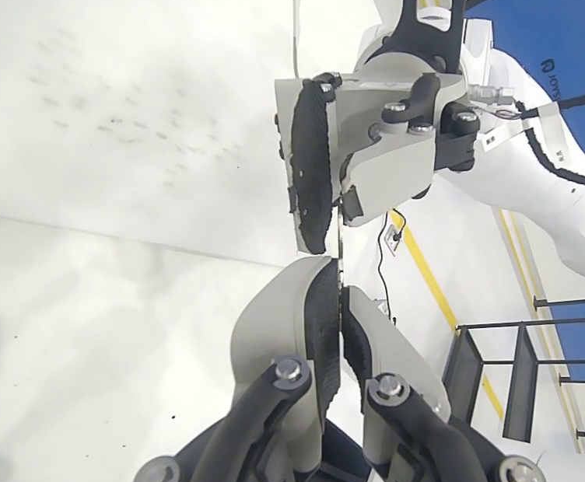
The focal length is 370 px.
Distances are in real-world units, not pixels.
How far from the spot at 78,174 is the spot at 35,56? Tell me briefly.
Around 67 mm, point to point.
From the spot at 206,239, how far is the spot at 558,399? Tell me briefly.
That's roughly 5419 mm.
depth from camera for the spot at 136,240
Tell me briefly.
Looks like 258 mm.
